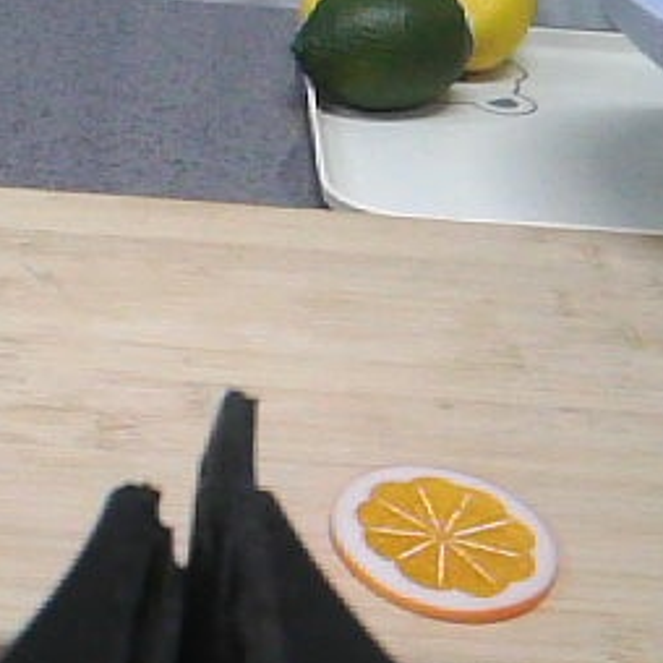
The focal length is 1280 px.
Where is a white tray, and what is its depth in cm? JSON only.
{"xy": [578, 137], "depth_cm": 63.3}
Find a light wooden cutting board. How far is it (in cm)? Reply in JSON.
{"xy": [3, 353], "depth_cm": 40.1}
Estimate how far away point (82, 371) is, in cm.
39.5
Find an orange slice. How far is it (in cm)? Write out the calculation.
Pixel: (439, 541)
Edge pixels: (332, 512), (553, 575)
Apparent size = sqrt((553 - 332)^2 + (575 - 512)^2) = 230 px
Actual size ≈ 5.7 cm
Depth = focal length * actual size / apparent size = 1280 * 5.7 / 230 = 31.7 cm
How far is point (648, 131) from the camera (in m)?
0.642
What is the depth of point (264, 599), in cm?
9.5
